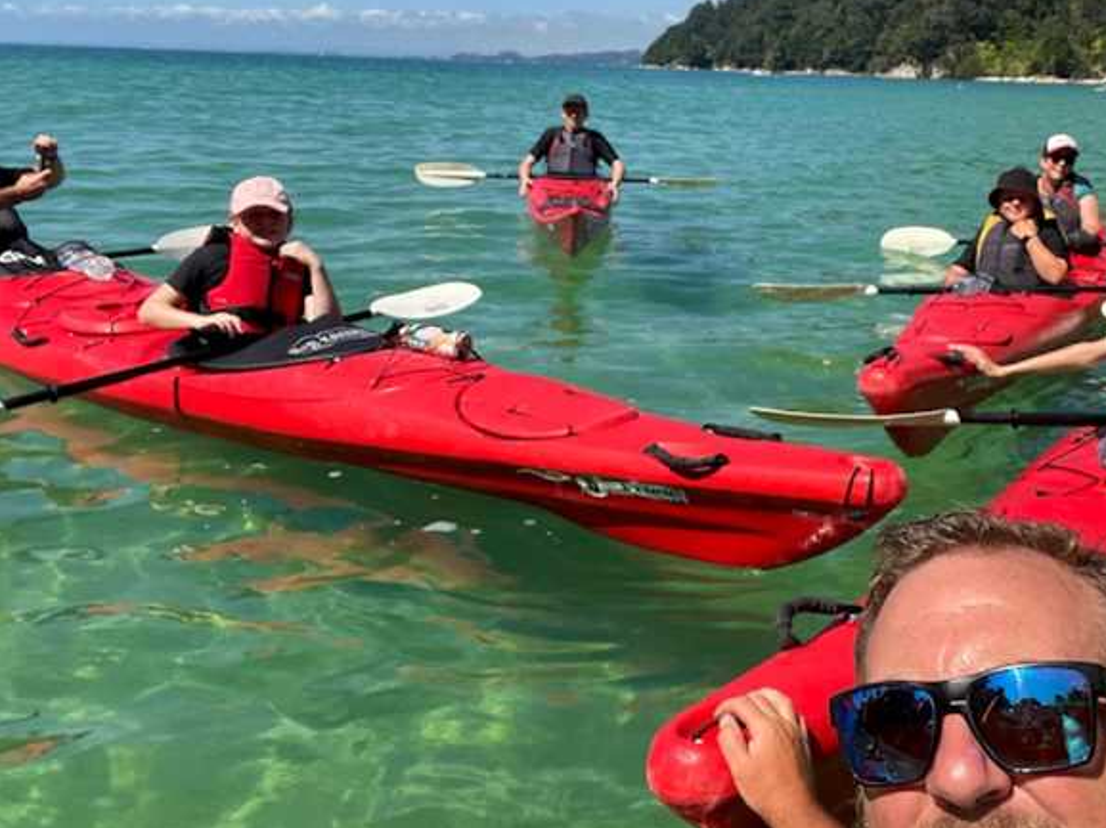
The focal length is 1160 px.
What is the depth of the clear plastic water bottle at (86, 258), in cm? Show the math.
Endpoints: (55, 248), (116, 272)
Physical size ≈ 43.3 cm
Size in the image = √((116 - 55)² + (272 - 248)²) = 66 px
Distance = focal length · physical size / size in the image = 1160 · 43.3 / 66 = 761.0 cm
